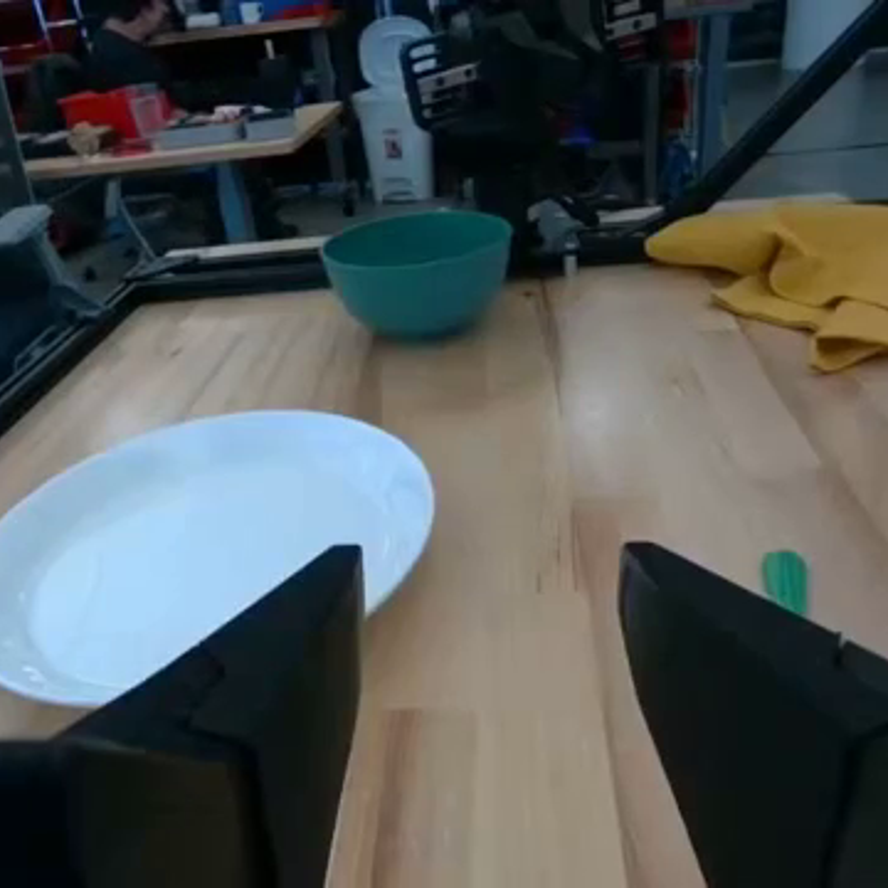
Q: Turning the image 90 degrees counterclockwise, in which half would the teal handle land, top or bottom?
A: top
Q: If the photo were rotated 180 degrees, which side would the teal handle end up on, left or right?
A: left
